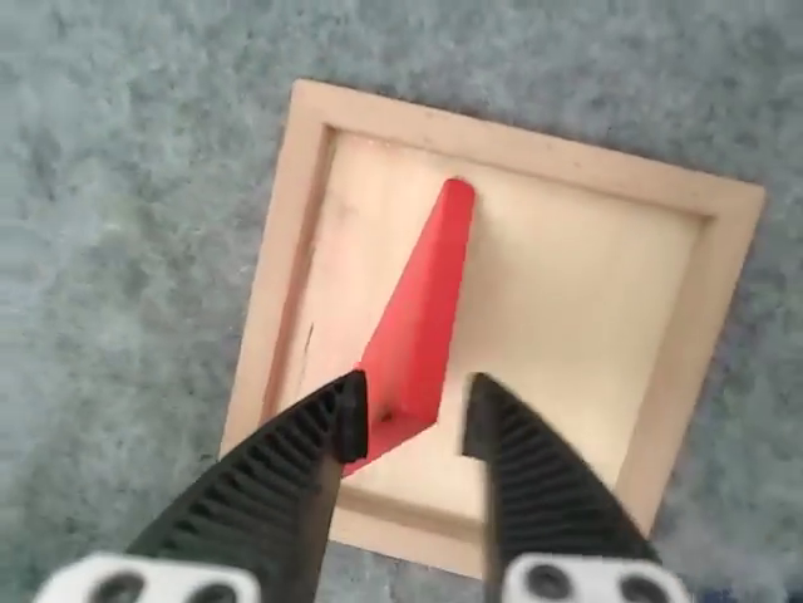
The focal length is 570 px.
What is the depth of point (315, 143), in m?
0.150
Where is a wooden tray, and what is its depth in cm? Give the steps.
Location: (606, 254)
Edge pixels: (429, 562), (530, 133)
Apparent size = √((530 − 429)² + (562 − 133)²) = 441 px
Physical size ≈ 12.5 cm
Depth = focal length × physical size ÷ apparent size = 570 × 12.5 ÷ 441 = 16.2 cm
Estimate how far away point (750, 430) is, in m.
0.158
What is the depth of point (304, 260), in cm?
15.8
